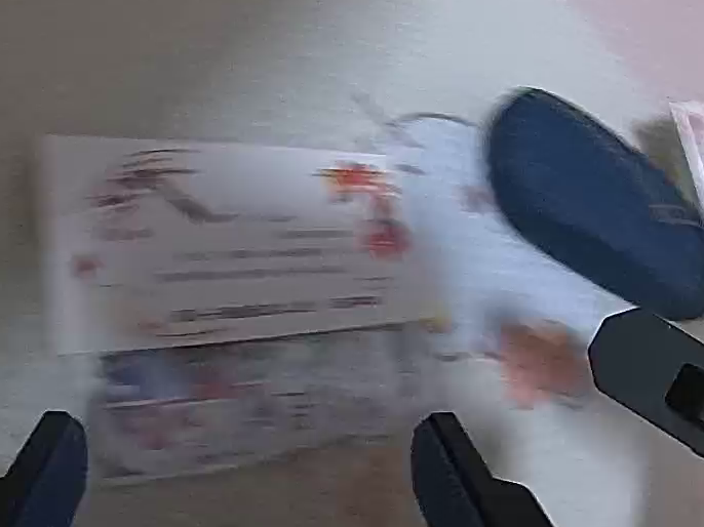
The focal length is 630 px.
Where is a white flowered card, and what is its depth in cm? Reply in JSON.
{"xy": [165, 242], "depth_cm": 16.2}
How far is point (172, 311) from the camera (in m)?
0.157
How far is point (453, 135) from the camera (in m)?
0.221
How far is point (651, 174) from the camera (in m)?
0.230
